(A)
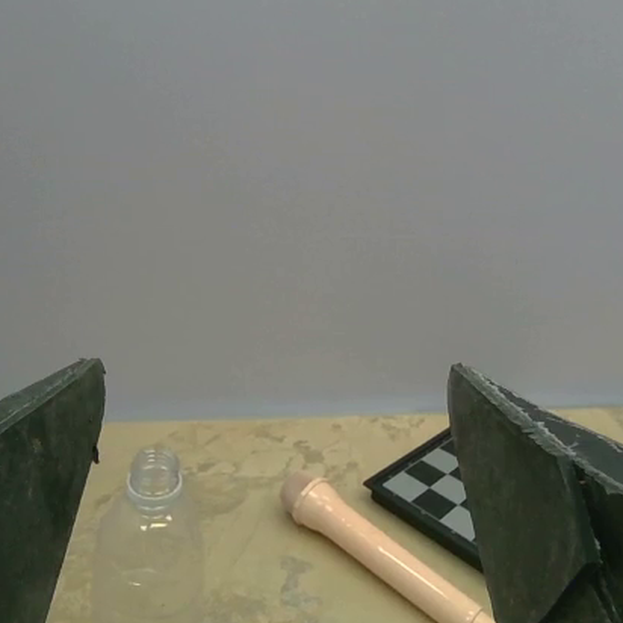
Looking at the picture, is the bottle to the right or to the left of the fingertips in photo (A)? Left
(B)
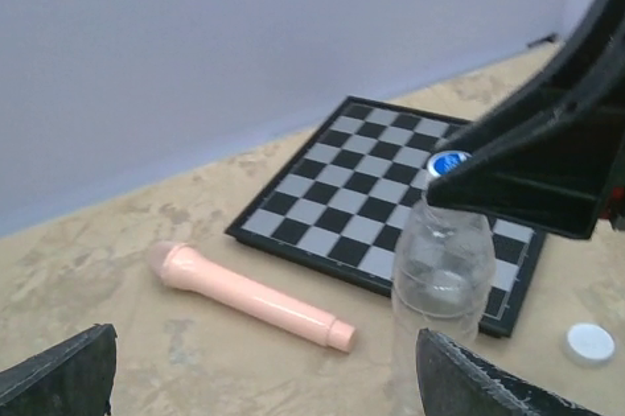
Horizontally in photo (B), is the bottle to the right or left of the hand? Right
